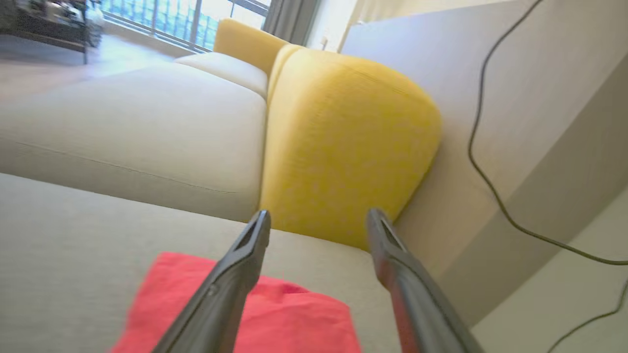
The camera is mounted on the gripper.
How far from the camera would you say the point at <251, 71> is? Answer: 191.8 centimetres.
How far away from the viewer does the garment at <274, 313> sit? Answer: 21.6 centimetres.
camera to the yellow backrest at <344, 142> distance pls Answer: 45.7 centimetres.
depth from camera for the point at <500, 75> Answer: 42.7 centimetres.
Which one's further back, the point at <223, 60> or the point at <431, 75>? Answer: The point at <223, 60>.
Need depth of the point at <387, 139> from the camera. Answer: 46.1 centimetres.
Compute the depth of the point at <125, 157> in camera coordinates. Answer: 46.6 centimetres.
